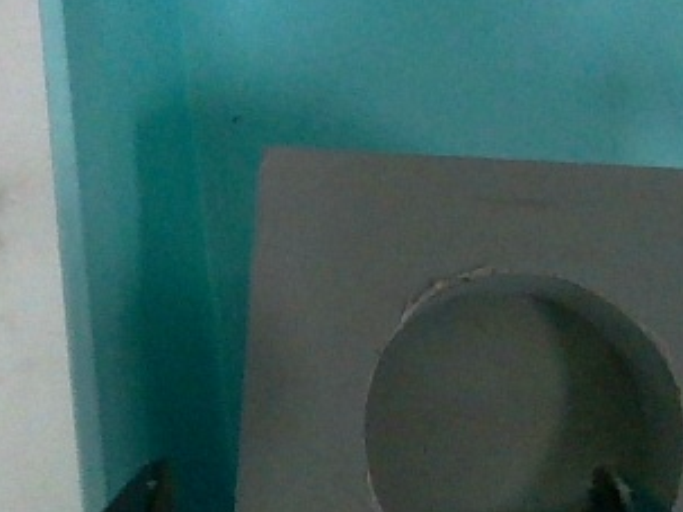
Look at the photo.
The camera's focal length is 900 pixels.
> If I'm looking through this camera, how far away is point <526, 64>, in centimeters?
25.1 cm
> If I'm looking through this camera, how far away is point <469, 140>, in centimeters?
24.6 cm
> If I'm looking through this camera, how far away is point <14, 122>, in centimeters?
25.0 cm
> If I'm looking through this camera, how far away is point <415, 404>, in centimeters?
15.5 cm
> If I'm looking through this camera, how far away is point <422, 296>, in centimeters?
15.2 cm
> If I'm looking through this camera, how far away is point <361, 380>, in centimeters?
14.9 cm
